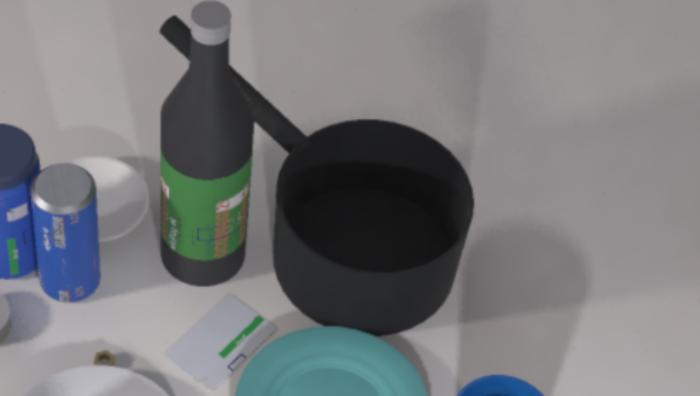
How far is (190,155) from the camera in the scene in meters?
1.33

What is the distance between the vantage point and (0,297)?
4.659ft

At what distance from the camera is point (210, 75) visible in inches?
50.69

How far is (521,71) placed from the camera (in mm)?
1664

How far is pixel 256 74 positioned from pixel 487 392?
447 mm

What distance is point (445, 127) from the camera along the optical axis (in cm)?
161.0

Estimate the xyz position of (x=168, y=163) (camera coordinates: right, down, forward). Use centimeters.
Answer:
(-14.8, -2.8, 135.8)

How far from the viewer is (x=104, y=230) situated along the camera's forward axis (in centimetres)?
149.2

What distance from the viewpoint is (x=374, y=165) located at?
152.4 centimetres

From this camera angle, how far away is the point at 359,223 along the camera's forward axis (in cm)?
152.3

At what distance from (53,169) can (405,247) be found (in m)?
0.33

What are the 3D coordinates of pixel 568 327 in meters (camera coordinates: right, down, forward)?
(0.193, 0.114, 1.478)

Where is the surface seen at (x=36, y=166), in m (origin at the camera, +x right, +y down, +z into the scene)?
(-0.259, -0.026, 1.379)

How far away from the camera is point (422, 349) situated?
1449 millimetres
